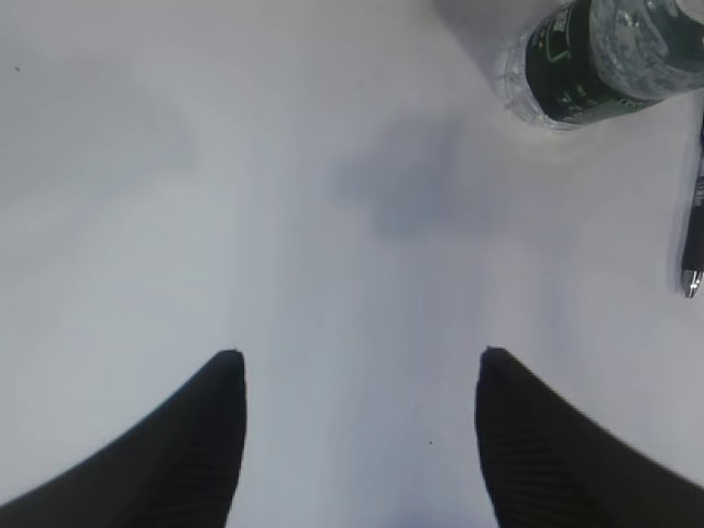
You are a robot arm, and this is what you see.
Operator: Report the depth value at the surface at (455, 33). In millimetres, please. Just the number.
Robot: 283
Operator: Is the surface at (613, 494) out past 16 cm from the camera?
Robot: No.
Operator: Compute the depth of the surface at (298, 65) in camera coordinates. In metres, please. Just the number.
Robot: 0.269
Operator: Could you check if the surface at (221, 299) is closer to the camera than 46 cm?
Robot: Yes.
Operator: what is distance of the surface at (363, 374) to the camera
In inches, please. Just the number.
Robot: 11.1
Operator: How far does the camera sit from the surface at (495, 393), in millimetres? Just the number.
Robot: 106
